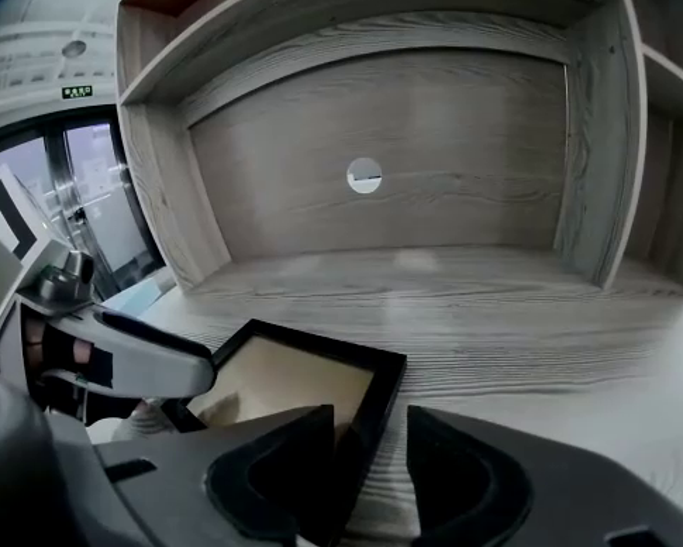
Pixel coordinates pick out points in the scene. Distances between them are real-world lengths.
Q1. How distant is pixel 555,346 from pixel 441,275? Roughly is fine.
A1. 14 centimeters

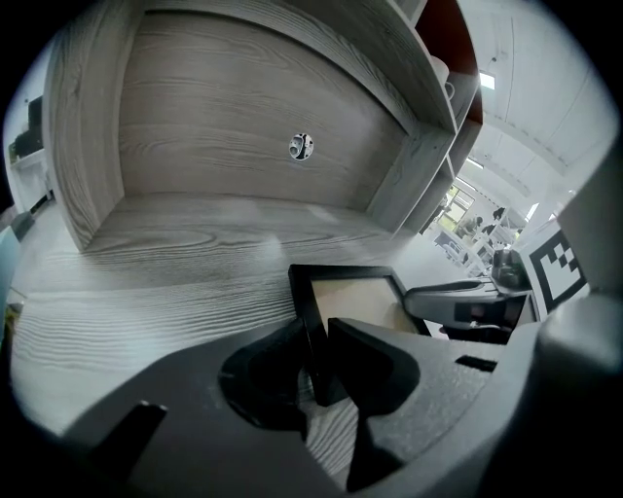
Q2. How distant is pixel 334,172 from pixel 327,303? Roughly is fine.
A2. 31 centimeters

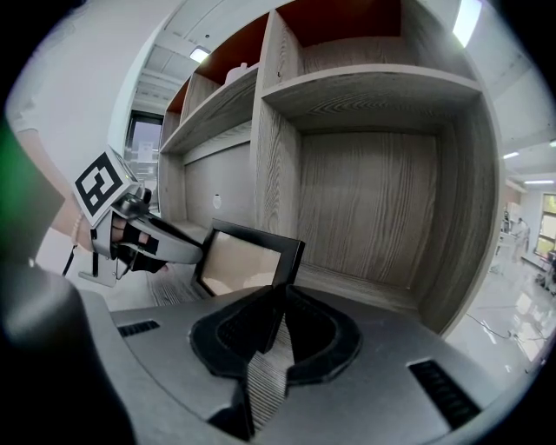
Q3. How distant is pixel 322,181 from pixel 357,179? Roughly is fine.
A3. 6 centimeters

